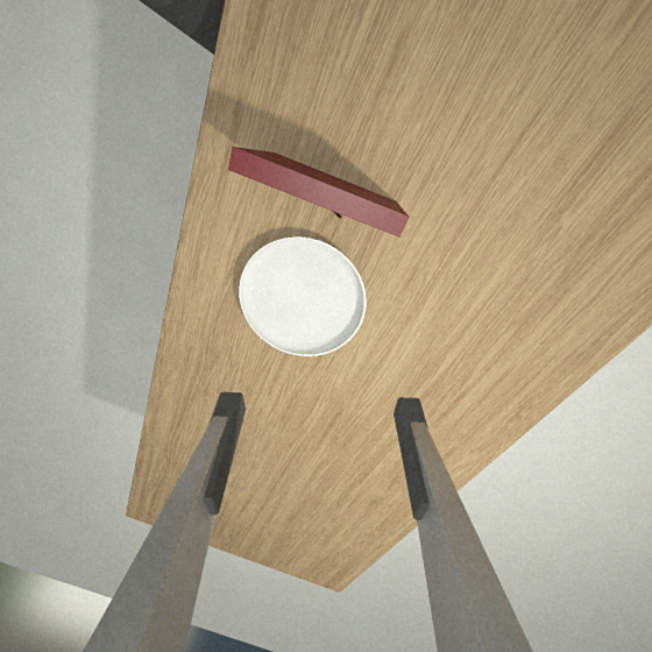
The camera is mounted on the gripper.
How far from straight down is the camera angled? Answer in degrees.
29

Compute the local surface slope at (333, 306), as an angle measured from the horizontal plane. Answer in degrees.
0

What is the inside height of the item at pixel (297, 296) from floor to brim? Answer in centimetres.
1.7

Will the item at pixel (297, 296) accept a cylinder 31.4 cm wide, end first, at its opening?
No.

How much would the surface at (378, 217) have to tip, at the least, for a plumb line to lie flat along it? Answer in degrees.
90

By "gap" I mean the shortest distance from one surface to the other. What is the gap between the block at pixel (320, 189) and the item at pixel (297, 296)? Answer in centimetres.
6.8

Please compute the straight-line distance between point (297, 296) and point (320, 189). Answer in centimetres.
24.7

